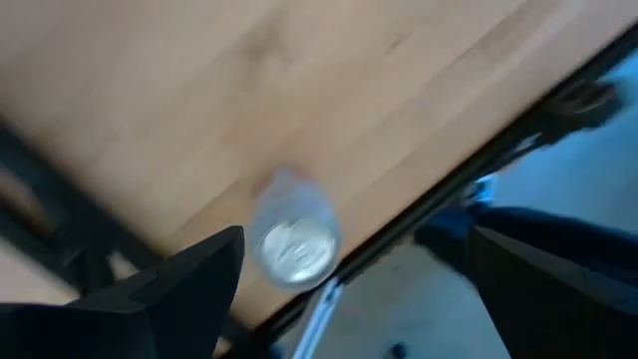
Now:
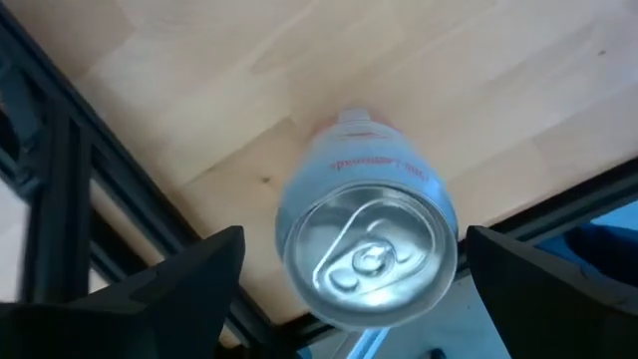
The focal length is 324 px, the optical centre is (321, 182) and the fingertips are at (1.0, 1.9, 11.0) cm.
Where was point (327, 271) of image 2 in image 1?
[277, 264]
